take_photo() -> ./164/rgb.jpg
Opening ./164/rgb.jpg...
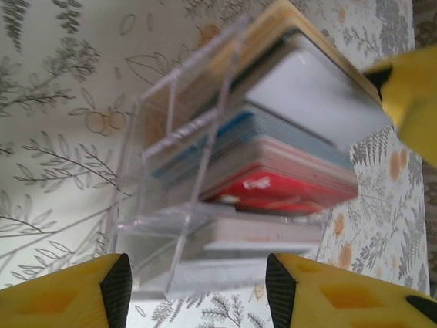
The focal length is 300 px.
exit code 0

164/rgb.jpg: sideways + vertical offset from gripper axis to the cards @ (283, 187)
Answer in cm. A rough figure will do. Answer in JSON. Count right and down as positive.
{"right_cm": 3, "down_cm": -1}

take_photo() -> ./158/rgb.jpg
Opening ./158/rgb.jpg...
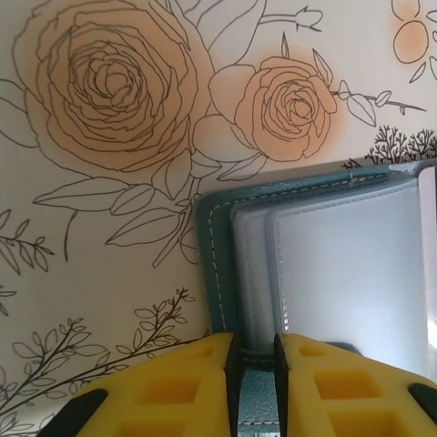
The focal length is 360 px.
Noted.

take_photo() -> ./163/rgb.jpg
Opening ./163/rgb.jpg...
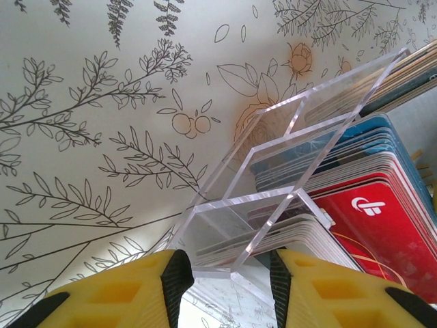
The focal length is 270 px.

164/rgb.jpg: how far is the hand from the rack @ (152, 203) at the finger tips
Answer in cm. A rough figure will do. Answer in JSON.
{"result_cm": 5}

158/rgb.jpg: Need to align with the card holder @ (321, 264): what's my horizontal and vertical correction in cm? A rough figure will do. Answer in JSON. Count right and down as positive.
{"right_cm": 2, "down_cm": -2}

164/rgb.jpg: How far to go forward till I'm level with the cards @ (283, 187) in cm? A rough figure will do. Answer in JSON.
{"result_cm": 3}

